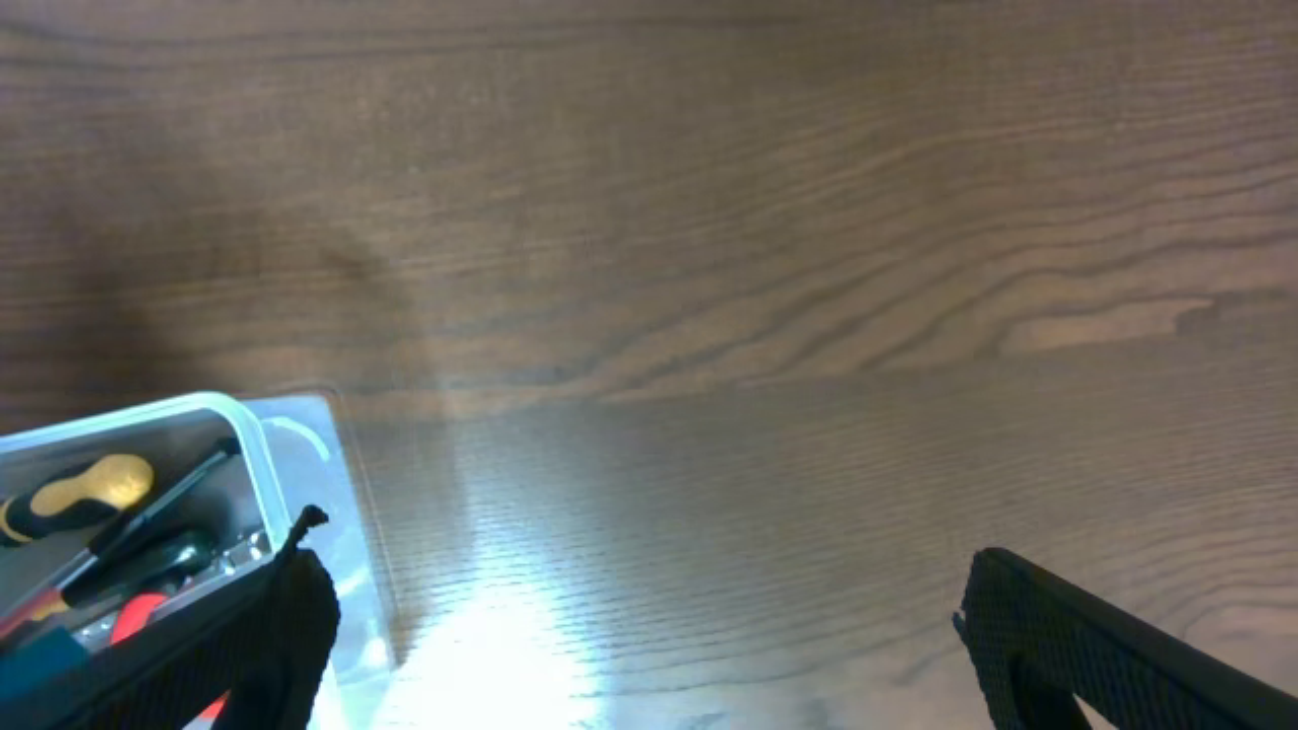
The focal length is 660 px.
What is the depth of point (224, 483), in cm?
34.8
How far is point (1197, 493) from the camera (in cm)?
36.9
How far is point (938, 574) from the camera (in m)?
0.365
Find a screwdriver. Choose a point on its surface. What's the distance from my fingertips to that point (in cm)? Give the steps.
Where the fingertips would meet: pixel (641, 604), depth ≈ 9.5 cm
Screwdriver: pixel (88, 495), depth ≈ 31.5 cm
Ahead = object depth - fingertip depth = 31.5 - 9.5 = 22.0 cm
Right of the fingertips ≈ -26.8 cm
Down from the fingertips ≈ 3.0 cm
Distance = √(ahead² + right² + down²) = √(22.0² + (-26.8)² + 3.0²) = 34.8 cm
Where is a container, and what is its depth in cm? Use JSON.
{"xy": [291, 473], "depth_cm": 34.9}
